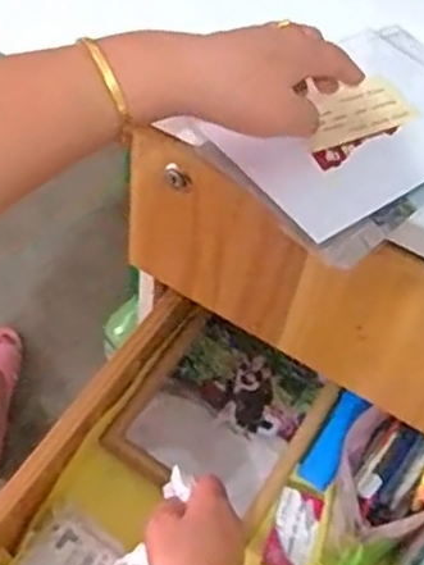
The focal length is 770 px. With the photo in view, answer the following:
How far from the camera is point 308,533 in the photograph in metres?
0.666

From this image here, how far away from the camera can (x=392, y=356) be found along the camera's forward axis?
1.786ft

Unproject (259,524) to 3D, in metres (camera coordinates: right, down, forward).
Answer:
(0.040, 0.204, 0.664)

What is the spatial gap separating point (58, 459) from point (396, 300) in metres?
0.292

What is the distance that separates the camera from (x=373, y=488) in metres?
0.646

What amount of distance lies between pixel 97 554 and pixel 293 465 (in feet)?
0.612

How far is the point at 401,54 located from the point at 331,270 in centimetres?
18.4

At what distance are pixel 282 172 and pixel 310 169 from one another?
1.8 centimetres

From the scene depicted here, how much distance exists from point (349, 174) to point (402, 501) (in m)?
0.307

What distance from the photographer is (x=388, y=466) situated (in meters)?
0.658

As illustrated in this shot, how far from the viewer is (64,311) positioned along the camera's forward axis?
1.352 metres

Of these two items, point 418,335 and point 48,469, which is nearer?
point 418,335

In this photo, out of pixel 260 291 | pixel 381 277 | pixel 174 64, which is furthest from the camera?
pixel 260 291

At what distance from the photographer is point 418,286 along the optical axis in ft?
1.603

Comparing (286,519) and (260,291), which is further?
(286,519)

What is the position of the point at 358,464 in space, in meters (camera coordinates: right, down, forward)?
(0.122, 0.152, 0.654)

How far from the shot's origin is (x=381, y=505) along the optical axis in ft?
2.100

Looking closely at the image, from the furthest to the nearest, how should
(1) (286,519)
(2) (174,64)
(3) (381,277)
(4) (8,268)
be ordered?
(4) (8,268), (1) (286,519), (3) (381,277), (2) (174,64)

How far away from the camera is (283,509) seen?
2.199 ft

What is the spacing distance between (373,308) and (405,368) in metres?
0.058

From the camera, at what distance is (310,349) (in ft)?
1.909

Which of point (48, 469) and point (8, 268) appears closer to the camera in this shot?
point (48, 469)

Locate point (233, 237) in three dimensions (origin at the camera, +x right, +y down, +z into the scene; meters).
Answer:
(0.015, -0.032, 0.547)
